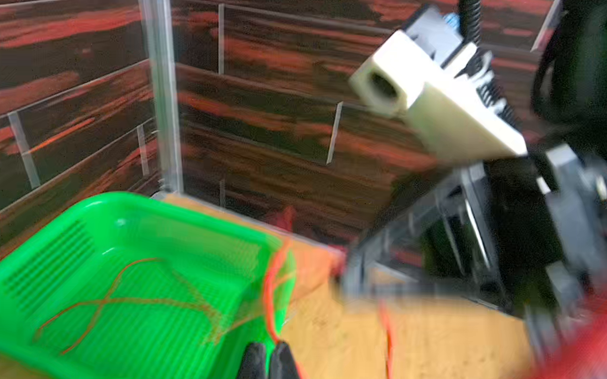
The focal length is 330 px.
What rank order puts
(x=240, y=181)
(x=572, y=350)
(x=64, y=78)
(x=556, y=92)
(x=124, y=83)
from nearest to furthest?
1. (x=572, y=350)
2. (x=556, y=92)
3. (x=64, y=78)
4. (x=124, y=83)
5. (x=240, y=181)

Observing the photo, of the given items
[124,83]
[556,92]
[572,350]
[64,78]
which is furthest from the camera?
[124,83]

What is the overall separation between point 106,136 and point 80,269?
8.40 inches

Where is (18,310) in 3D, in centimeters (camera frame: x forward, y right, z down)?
(40.7, -38.7, 15.4)

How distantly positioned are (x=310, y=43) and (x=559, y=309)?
0.455 metres

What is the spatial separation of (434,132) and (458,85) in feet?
0.085

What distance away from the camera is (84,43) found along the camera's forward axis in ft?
1.453

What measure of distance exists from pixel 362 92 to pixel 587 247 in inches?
4.82

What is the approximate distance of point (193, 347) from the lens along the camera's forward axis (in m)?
0.447

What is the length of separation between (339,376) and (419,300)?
345mm

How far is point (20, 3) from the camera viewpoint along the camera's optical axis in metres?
0.343

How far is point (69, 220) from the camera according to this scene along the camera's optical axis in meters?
0.473

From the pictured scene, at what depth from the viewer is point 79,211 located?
1.601 ft

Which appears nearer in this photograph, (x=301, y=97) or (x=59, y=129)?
(x=59, y=129)

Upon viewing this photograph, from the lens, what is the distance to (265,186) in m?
0.684

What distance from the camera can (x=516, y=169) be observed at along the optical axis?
0.168m

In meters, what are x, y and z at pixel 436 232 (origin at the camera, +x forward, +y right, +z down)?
(0.177, 0.066, 0.020)

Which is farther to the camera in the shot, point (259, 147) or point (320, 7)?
point (259, 147)

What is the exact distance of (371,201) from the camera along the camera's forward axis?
2.054ft

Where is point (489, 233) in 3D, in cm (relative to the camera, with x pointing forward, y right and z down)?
(17.2, 8.8, 2.0)

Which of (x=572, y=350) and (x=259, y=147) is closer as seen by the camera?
(x=572, y=350)

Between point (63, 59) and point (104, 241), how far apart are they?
0.281m

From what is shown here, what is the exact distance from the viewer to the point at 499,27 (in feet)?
1.453
